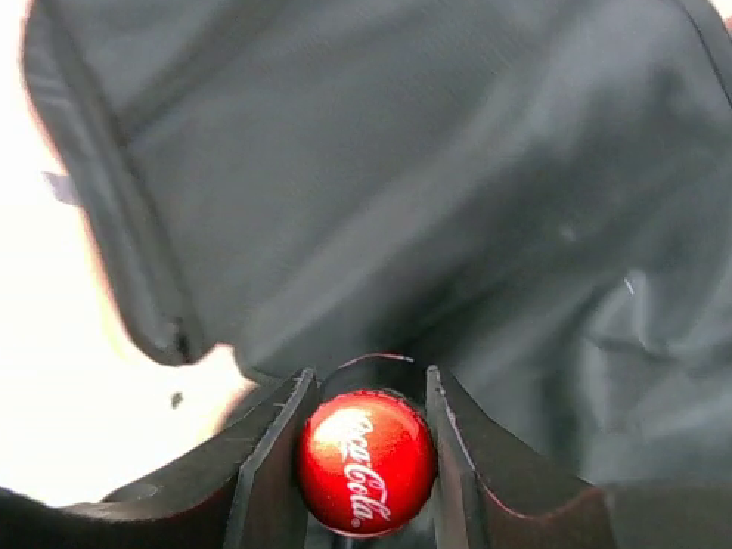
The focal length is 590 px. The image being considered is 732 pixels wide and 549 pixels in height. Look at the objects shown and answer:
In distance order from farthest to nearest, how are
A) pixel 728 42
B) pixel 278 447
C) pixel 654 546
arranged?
pixel 728 42, pixel 278 447, pixel 654 546

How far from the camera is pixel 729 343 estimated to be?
0.833ft

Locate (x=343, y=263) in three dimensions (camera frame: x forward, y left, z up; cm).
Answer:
(25.9, 1.0, 0.5)

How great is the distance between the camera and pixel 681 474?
257 mm

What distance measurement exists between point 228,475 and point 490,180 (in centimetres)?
18.3

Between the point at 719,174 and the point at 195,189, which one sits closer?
the point at 719,174

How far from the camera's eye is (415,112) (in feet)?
0.910

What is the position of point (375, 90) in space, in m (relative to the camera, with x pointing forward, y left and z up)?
(0.295, -0.005, 0.091)

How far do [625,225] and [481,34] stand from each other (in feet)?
0.351

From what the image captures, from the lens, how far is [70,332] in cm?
36.2

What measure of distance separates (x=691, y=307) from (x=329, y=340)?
170mm

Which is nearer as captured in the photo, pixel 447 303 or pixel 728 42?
pixel 728 42

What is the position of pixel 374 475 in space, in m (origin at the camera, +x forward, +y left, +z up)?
(0.079, -0.001, -0.028)

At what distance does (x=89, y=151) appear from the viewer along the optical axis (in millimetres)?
419

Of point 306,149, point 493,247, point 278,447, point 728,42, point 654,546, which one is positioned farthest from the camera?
point 306,149

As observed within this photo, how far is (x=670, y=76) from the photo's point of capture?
0.688ft

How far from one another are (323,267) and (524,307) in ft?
0.342

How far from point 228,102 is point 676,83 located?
249 mm

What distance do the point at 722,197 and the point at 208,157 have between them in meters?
0.275

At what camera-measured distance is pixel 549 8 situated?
245 mm

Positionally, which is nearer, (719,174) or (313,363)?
(719,174)

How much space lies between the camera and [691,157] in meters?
0.234

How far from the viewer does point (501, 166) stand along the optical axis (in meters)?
0.233
